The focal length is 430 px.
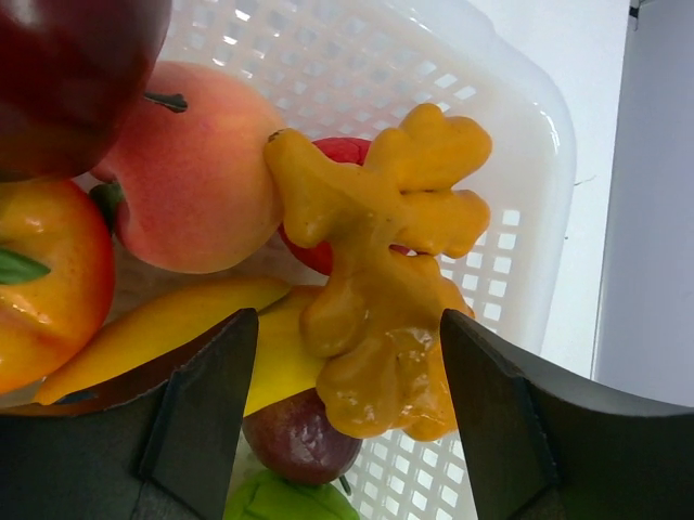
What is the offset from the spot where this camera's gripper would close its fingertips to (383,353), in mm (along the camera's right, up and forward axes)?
(13, -12, 0)

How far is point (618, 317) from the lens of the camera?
40.8 cm

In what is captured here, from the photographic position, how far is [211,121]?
127mm

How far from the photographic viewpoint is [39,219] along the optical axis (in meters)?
0.117

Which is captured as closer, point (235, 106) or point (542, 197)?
point (235, 106)

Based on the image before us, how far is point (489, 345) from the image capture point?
0.106m

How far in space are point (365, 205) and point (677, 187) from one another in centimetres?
38.8

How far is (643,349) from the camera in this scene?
0.414 metres

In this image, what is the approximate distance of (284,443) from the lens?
17.8cm

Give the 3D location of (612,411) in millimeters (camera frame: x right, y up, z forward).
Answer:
(38, -21, 61)

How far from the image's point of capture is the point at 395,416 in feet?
0.500

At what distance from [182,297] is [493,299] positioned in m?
0.128

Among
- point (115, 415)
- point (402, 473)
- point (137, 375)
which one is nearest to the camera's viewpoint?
point (115, 415)

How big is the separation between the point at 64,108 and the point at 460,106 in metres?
0.135

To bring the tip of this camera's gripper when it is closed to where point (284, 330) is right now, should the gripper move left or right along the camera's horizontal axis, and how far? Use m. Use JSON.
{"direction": "left", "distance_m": 0.023}

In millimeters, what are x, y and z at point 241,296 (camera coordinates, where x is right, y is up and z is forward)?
(-43, -12, 165)

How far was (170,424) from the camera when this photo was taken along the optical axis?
78 millimetres

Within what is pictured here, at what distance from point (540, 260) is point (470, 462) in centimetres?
9.4

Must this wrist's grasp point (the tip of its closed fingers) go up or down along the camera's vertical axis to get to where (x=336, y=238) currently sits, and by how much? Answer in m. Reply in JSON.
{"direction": "up", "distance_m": 0.028}

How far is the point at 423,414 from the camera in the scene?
15.8 cm

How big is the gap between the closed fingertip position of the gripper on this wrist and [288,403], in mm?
54

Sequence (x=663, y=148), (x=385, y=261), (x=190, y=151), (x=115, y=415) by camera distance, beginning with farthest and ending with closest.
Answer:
(x=663, y=148), (x=385, y=261), (x=190, y=151), (x=115, y=415)

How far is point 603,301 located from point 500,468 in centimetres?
36.6

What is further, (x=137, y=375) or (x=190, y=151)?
(x=190, y=151)

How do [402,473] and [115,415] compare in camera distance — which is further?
[402,473]

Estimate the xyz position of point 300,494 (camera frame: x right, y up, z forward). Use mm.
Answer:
(-23, -105, 192)

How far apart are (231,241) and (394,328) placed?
2.49 inches
